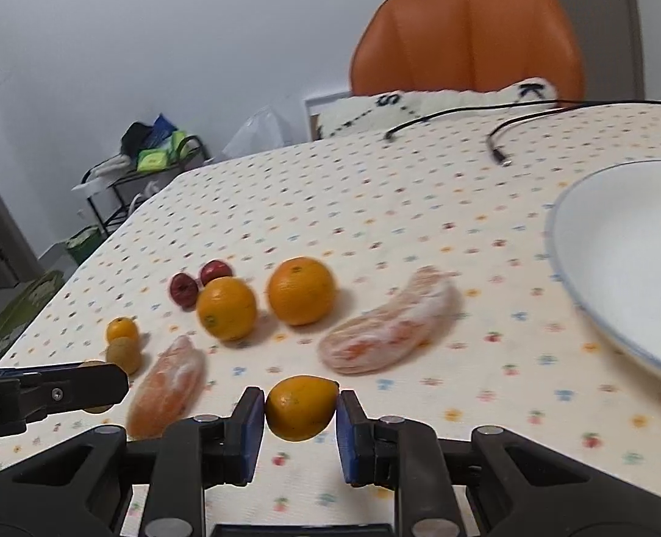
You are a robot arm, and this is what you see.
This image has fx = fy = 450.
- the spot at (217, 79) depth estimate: 1.75 meters.
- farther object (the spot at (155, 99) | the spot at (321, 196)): The spot at (155, 99).
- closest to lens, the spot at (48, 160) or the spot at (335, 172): The spot at (335, 172).
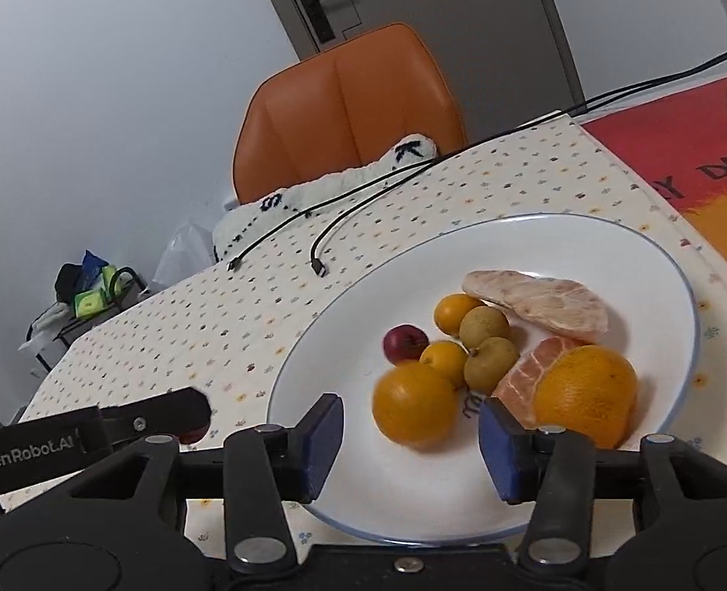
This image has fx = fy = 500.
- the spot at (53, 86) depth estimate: 1.55 meters.
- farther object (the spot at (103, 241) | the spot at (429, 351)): The spot at (103, 241).
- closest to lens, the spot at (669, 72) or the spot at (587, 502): The spot at (587, 502).
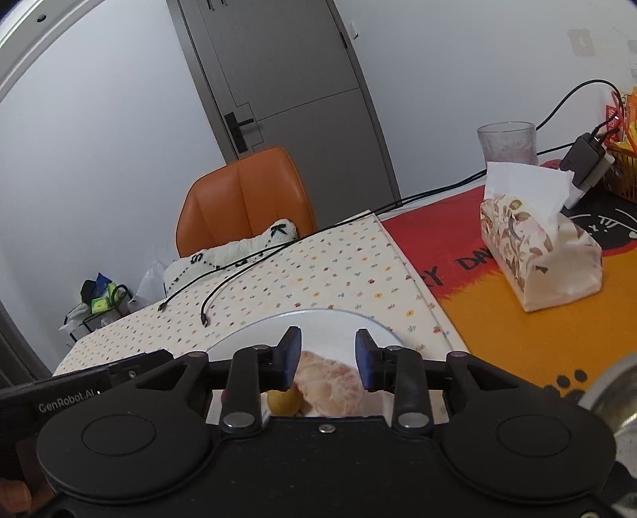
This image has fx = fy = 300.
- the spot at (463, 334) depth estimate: 0.22 meters.
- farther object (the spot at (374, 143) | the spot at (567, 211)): The spot at (374, 143).
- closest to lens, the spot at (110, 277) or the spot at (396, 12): The spot at (396, 12).
